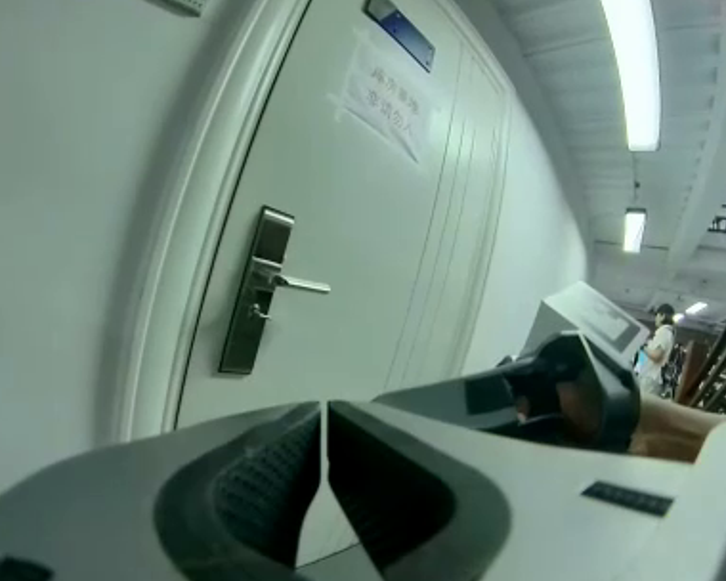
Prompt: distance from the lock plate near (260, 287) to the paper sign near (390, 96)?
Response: ~0.595 m

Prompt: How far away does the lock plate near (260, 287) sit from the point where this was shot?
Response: ~0.534 m

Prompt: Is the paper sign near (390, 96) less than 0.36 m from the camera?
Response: no

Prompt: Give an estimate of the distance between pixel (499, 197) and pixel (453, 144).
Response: ~0.346 m

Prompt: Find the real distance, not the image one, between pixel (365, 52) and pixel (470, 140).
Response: ~0.519 m

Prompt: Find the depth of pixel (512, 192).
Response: ~1.253 m

